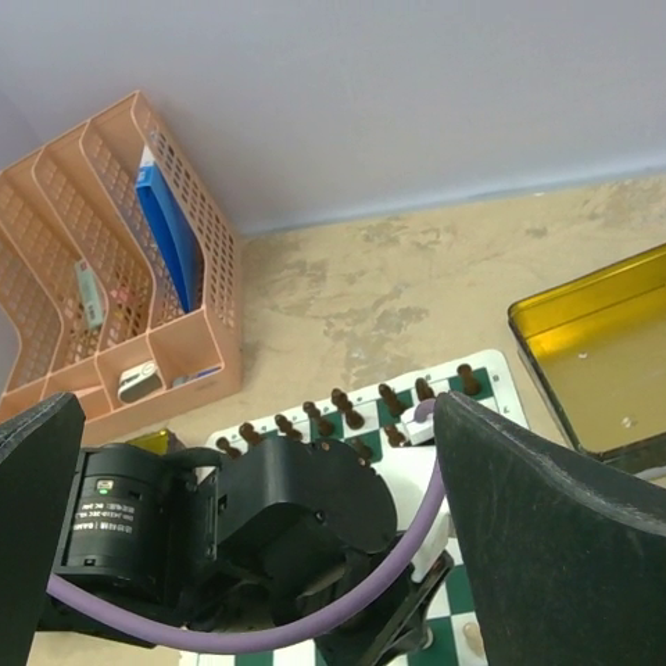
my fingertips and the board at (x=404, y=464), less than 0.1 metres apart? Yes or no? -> No.
